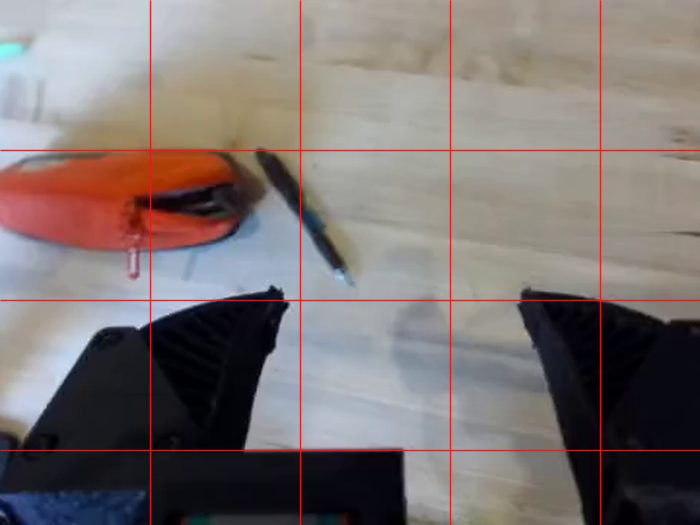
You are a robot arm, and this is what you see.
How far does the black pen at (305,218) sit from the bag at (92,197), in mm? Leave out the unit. 161
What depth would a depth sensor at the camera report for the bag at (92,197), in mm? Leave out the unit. 413
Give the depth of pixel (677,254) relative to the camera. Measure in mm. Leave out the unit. 403
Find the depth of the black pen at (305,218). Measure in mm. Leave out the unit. 467
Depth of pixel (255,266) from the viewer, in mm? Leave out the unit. 481
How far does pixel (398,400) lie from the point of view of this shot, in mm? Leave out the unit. 444
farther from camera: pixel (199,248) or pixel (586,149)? pixel (199,248)
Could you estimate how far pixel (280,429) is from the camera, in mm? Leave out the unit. 465
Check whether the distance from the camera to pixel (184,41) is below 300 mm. No.
